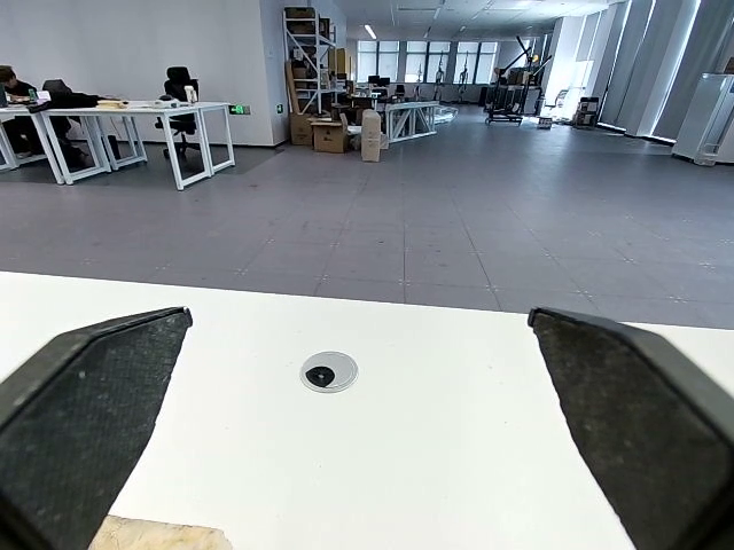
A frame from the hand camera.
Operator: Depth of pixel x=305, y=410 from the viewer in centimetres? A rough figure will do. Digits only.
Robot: 31
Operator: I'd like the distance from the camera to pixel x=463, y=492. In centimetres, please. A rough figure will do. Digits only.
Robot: 25
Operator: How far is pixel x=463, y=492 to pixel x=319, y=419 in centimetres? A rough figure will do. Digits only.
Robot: 13
